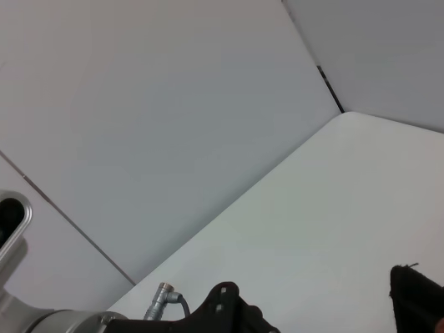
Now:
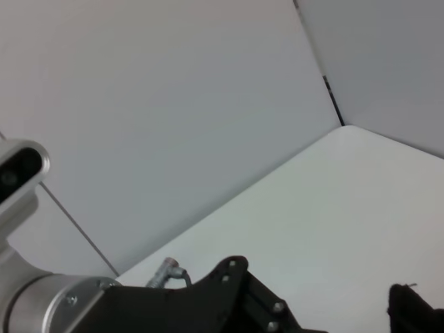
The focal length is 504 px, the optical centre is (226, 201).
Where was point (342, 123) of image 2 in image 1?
[342, 110]
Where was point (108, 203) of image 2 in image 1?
[116, 213]
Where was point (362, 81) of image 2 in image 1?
[355, 65]
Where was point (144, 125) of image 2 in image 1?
[143, 133]
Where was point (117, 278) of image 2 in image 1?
[132, 287]
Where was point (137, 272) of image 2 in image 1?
[151, 279]
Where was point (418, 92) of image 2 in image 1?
[410, 69]
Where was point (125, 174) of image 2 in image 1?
[130, 184]
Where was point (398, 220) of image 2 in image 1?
[403, 200]
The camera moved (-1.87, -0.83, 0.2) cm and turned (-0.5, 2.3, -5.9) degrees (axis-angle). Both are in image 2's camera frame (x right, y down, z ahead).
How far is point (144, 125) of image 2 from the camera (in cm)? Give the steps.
Same point in image 1: (143, 133)
Lens distortion: small
Without the rotation = (143, 133) rotated by (0.5, -2.3, 5.9) degrees = (130, 119)
Disparity in x = 130 - 144 = -14 px
Pixels from centre = 130 - 226 = -96 px
Depth = (focal length * move right - pixels from centre * move ahead) / disparity = (504 * (-1.87) - (-96) * 0.2) / (-14) = (-942.48 - (-19.2)) / (-14) = -923.28 / (-14) = 65.9 cm
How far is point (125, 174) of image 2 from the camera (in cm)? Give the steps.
Same point in image 1: (130, 184)
Lens distortion: small
Without the rotation = (130, 184) rotated by (0.5, -2.3, 5.9) degrees = (111, 169)
Disparity in x = 111 - 125 = -14 px
Pixels from centre = 111 - 226 = -115 px
Depth = (focal length * move right - pixels from centre * move ahead) / disparity = (504 * (-1.87) - (-115) * 0.2) / (-14) = (-942.48 - (-23)) / (-14) = -919.48 / (-14) = 65.7 cm
